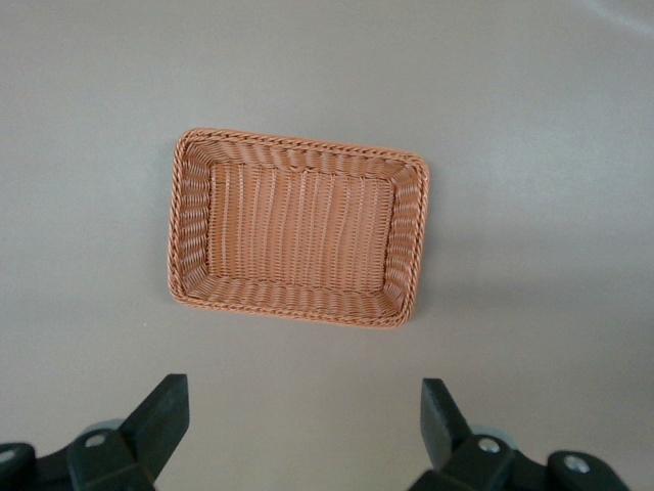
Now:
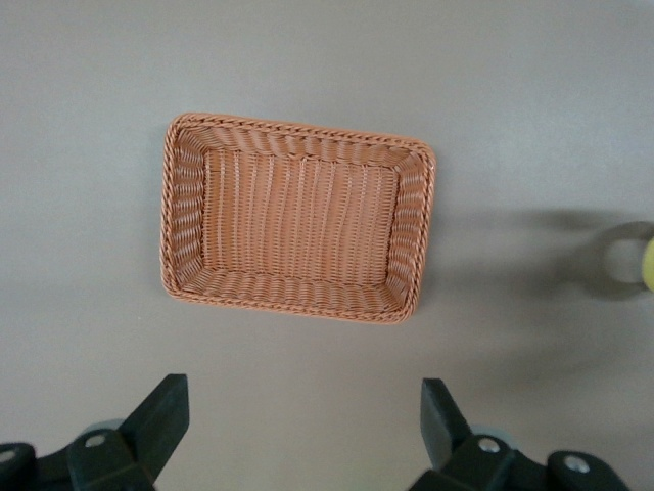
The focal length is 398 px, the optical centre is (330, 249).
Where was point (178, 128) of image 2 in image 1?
[186, 142]
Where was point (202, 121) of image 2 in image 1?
[209, 135]
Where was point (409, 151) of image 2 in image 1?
[404, 164]
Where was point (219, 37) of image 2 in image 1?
[226, 58]
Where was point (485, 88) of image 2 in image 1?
[476, 105]
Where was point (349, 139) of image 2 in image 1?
[348, 152]
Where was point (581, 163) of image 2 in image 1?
[569, 175]
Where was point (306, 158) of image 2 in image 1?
[306, 170]
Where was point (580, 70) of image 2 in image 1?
[565, 88]
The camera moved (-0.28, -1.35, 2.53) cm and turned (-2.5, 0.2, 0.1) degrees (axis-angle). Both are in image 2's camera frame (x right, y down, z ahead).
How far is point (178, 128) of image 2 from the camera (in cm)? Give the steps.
Match in image 1: (186, 142)
Lens distortion: small
With the camera's turn undone = (186, 142) rotated by (2.5, -0.2, -0.1) degrees = (182, 123)
Shift in y = 123 - 128 = -5 px, too small to triangulate
Depth by eye ≈ 49.4 cm
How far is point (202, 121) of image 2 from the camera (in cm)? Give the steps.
Match in image 1: (209, 135)
Lens distortion: small
With the camera's turn undone = (209, 135) rotated by (2.5, -0.2, -0.1) degrees = (206, 116)
Shift in y = 116 - 121 = -5 px, too small to triangulate
Depth by eye ≈ 49.4 cm
